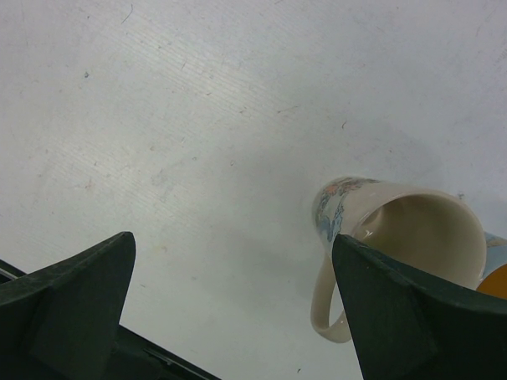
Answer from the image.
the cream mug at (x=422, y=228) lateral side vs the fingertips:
right
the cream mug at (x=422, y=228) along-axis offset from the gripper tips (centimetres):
7
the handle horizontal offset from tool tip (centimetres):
7 right
